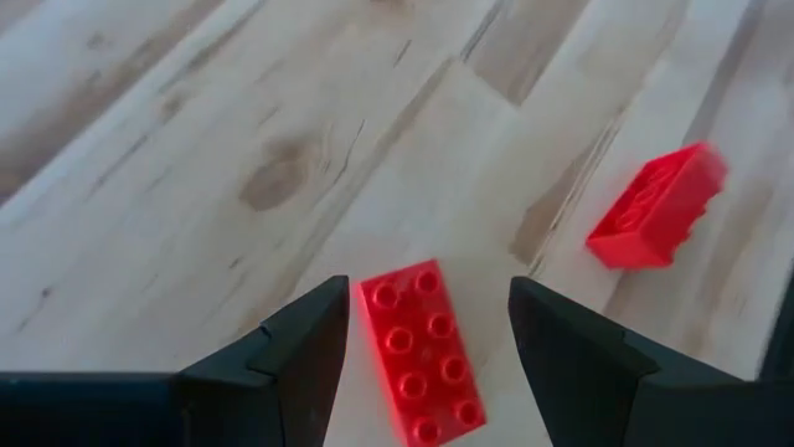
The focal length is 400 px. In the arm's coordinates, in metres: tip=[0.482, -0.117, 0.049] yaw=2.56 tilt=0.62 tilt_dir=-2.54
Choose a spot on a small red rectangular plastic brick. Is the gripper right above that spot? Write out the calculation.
Small red rectangular plastic brick: at (422, 352)
Where the gripper would land: (402, 302)
Offset right in the image ~ 0.008 m
Offset up in the image ~ -0.018 m
Image right, in the arm's axes = (cos(yaw), sin(yaw)) = (cos(2.56), sin(2.56)) = (-0.836, 0.549)
Image up, in the arm's axes = (-sin(yaw), cos(yaw)) = (-0.549, -0.836)
Move = offset right * image right + offset up * image up = 0.008 * (-0.836, 0.549) + (-0.018) * (-0.549, -0.836) = (0.003, 0.019) m
Goal = tip + move = (0.482, -0.117) + (0.003, 0.019) = (0.485, -0.098) m
Length of the move = sqrt(0.003**2 + 0.019**2) = 0.019 m
Lined up (within 0.02 m)? 0.019 < 0.02, so yes
